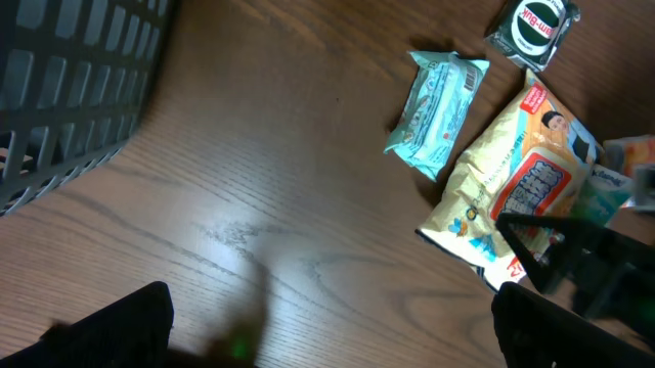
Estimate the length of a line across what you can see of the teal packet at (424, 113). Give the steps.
Physical size ≈ 11.0 cm
Edges: (404, 160), (452, 52)
Size in pixels = sqrt((452 - 404)^2 + (160 - 52)^2) = 118 px
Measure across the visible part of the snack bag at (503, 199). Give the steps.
Physical size ≈ 17.6 cm
Edges: (461, 258), (567, 110)
Size in pixels = sqrt((567 - 461)^2 + (258 - 110)^2) = 182 px
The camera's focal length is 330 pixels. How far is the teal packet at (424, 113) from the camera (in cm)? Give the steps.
Depth = focal length * physical size / size in pixels = 330 * 11.0 / 118 = 30.8 cm
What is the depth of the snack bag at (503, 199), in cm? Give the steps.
Depth = focal length * physical size / size in pixels = 330 * 17.6 / 182 = 31.9 cm
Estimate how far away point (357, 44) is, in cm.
32.4
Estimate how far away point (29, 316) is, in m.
0.359
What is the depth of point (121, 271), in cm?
35.6
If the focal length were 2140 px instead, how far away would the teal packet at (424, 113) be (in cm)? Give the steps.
Depth = focal length * physical size / size in pixels = 2140 * 11.0 / 118 = 199.5 cm
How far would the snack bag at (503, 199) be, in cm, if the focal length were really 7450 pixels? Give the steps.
Depth = focal length * physical size / size in pixels = 7450 * 17.6 / 182 = 720.4 cm
